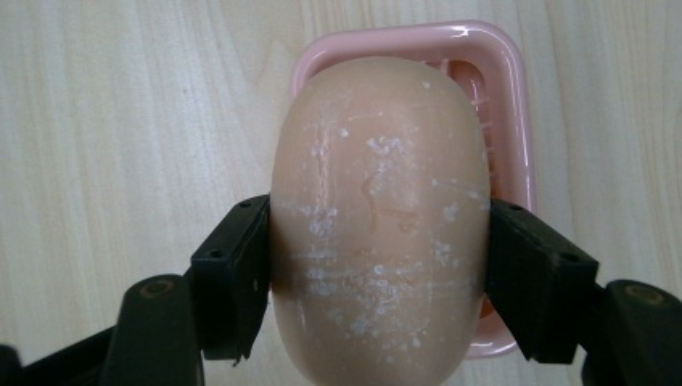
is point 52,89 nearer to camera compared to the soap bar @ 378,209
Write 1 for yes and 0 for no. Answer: 0
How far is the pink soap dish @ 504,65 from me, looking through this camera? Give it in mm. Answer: 124 mm
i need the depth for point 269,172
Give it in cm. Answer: 16.0 cm
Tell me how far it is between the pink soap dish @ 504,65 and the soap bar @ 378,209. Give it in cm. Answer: 8.9 cm
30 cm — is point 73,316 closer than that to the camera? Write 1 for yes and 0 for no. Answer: 1
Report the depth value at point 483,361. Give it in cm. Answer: 16.0 cm
